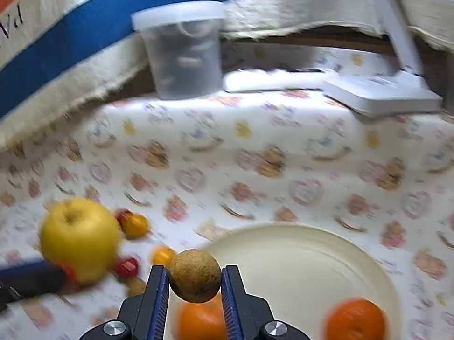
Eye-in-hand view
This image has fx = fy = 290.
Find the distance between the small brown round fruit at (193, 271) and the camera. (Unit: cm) 11.6 cm
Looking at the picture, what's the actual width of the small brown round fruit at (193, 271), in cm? 2.1 cm
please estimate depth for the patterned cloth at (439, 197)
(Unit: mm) 228 mm
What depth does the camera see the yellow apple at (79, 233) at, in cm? 24.8 cm
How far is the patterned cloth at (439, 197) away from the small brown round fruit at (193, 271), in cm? 29.3 cm
